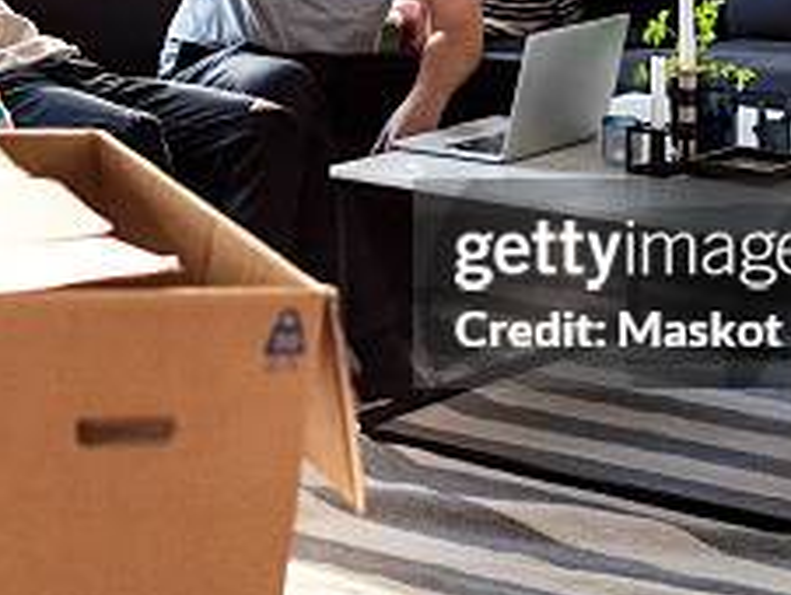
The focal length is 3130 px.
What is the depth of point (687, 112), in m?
4.88
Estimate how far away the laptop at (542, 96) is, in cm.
497.1
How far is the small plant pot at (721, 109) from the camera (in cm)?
490.2
